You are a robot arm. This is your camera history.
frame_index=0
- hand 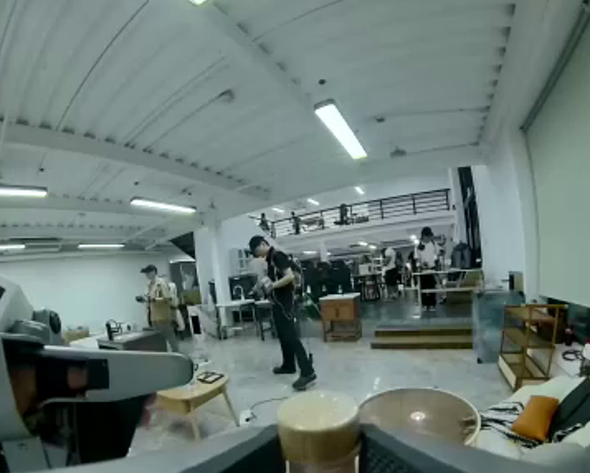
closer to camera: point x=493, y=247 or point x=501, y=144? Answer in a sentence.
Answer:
Point x=501, y=144 is in front.
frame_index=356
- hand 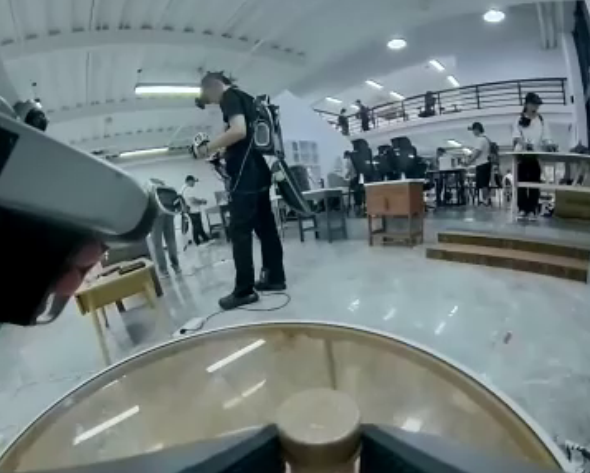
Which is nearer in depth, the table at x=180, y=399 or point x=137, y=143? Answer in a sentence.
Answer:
That's the table at x=180, y=399.
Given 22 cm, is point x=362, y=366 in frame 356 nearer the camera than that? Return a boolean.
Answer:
False
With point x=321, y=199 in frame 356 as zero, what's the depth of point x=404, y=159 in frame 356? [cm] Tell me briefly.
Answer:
Looks like -61 cm.
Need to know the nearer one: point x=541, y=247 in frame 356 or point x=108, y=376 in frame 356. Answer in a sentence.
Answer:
Point x=108, y=376 in frame 356 is nearer.
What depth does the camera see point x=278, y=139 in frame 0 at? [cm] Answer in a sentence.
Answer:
The depth is 313 cm.
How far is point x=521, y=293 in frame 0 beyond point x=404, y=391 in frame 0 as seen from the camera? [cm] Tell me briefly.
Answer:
83 cm behind.
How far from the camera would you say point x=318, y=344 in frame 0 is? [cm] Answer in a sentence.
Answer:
It's 370 cm away.
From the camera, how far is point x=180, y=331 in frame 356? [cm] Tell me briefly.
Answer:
Close to 137 cm.
